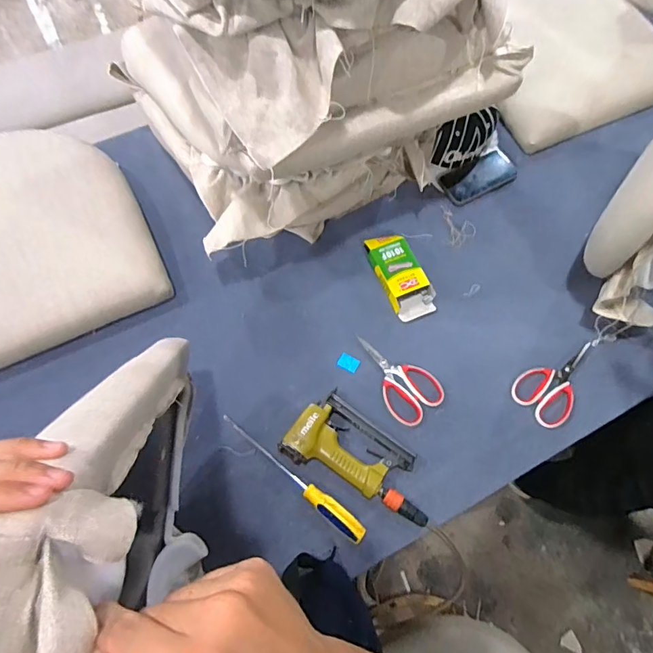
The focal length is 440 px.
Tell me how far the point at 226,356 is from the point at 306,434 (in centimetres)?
21.7

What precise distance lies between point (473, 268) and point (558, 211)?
232 mm

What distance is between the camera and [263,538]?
69.2 cm

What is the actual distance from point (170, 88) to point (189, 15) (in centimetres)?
29.5

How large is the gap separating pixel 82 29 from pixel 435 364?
245.2 cm

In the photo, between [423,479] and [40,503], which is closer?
[40,503]

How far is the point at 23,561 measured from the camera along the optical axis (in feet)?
0.68

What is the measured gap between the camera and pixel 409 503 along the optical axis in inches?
27.20

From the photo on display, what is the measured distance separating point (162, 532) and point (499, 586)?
1.16 metres

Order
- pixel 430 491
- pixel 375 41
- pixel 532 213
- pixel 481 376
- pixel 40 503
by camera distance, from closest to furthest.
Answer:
pixel 40 503
pixel 375 41
pixel 430 491
pixel 481 376
pixel 532 213

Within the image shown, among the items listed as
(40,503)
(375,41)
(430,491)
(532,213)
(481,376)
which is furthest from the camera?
(532,213)

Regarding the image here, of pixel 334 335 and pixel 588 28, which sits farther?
pixel 588 28

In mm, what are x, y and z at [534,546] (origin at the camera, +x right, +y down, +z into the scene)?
(658, 695, 1372)

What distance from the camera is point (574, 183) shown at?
93.8 cm

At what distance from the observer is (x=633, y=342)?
81.3 centimetres

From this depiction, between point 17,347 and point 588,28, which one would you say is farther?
point 588,28

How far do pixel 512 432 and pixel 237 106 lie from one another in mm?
655

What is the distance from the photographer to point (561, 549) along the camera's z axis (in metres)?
1.37

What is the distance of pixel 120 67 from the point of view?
0.82 m

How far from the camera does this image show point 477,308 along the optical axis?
0.84 metres

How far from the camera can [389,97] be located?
2.121 ft

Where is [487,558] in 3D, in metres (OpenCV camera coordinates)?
(0.500, 0.722, 1.351)

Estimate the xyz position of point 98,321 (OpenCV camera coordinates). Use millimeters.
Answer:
(-414, -10, 794)
